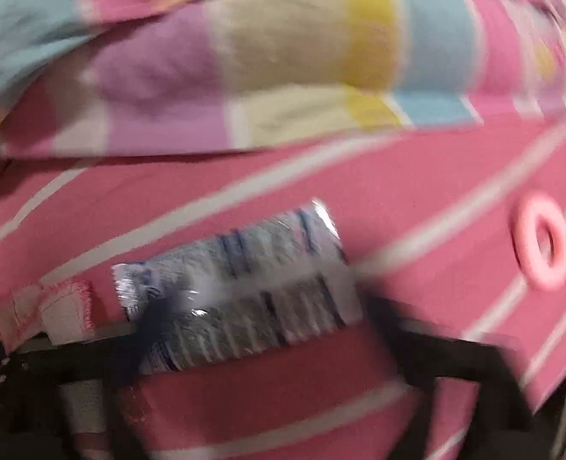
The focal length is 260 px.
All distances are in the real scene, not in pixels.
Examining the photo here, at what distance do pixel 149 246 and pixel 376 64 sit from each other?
15.5 centimetres

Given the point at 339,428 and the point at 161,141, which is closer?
the point at 339,428

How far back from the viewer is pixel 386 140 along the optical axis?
135 millimetres

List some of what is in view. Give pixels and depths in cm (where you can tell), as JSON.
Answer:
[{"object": "pink ring", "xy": [542, 244]}, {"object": "wrapper", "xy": [241, 273], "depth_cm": 11.8}]

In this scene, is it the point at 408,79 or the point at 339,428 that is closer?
the point at 339,428

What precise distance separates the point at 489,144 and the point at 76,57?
0.846ft

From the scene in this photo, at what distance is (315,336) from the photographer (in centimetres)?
11.1

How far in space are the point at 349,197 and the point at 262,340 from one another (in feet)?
0.260

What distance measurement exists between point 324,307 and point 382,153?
0.086 meters

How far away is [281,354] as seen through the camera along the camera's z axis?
10.9cm

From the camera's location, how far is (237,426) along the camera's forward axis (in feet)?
0.326

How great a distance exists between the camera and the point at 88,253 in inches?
4.80

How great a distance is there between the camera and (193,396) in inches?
4.09

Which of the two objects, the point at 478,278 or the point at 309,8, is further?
the point at 478,278

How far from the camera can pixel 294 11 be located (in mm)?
92

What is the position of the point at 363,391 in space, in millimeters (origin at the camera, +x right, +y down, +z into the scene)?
(38, 75, 102)

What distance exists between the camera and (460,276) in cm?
11.4

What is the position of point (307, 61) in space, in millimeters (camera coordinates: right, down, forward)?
(14, -84, 113)
